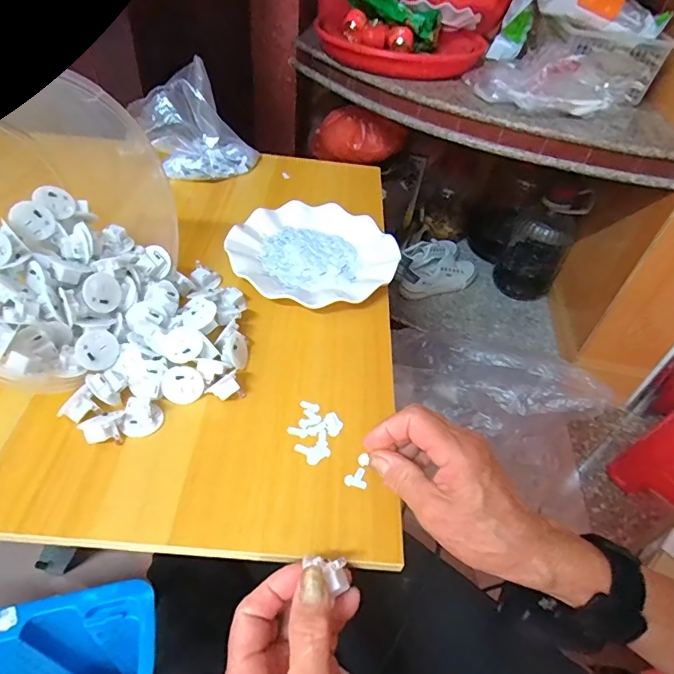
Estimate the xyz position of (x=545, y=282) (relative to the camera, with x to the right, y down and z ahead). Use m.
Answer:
(0.559, -0.147, 1.271)

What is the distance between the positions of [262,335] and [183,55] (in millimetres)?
1031

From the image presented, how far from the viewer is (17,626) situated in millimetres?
471

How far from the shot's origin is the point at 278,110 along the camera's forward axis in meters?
1.221

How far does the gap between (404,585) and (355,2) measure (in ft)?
3.720

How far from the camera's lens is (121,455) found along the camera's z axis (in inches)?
13.99

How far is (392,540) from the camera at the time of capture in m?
0.332

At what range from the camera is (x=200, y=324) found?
41.7cm

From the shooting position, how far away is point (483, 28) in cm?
113.6

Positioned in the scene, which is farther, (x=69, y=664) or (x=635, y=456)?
(x=635, y=456)

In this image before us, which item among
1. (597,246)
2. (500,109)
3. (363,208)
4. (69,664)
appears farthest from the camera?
(597,246)

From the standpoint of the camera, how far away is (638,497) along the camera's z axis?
0.989 meters

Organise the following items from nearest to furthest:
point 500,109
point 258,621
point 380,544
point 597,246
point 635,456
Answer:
point 258,621 < point 380,544 < point 500,109 < point 635,456 < point 597,246

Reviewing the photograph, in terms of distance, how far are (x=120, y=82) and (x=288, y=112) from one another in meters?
0.622

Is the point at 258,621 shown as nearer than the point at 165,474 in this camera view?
Yes

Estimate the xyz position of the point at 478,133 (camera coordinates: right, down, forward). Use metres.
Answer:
(0.262, -0.376, 0.873)

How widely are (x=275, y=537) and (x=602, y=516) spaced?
2.896 feet

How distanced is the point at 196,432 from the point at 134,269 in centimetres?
16.9

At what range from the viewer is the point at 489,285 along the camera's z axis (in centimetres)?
137.5

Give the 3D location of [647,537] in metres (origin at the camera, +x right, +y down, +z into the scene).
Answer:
(0.609, 0.392, 0.927)

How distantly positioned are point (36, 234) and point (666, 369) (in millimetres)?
1274

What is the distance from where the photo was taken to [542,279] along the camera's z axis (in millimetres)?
1272

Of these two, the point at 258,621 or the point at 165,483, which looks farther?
the point at 165,483
